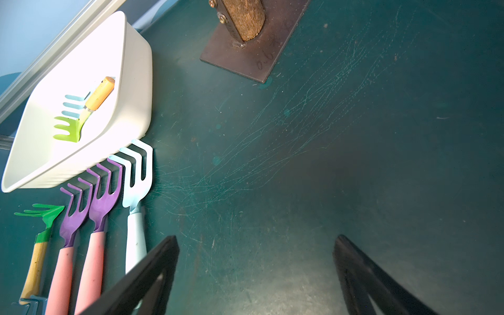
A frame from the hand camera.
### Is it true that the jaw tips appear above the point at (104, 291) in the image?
yep

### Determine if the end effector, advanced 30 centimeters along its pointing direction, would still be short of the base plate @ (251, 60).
nope

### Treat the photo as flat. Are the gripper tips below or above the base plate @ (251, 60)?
below

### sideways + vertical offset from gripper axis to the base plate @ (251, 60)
0.3 centimeters to the left; 8.2 centimeters up

